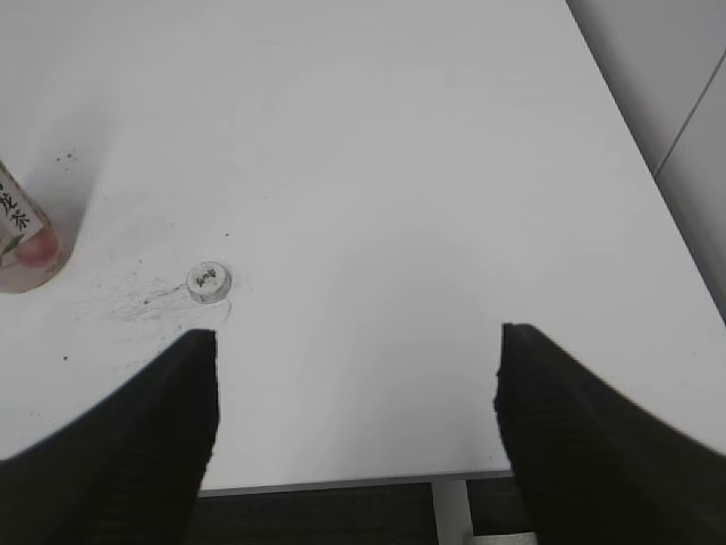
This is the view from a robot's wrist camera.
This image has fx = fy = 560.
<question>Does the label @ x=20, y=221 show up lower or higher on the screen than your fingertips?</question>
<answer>Higher</answer>
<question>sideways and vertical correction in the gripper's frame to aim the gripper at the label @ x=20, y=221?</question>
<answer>Left 222 mm / down 64 mm</answer>
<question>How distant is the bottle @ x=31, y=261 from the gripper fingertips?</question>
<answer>Around 359 mm</answer>
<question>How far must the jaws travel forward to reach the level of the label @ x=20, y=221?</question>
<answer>Around 256 mm</answer>
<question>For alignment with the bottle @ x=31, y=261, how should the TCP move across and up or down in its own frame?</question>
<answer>Left 226 mm / down 96 mm</answer>
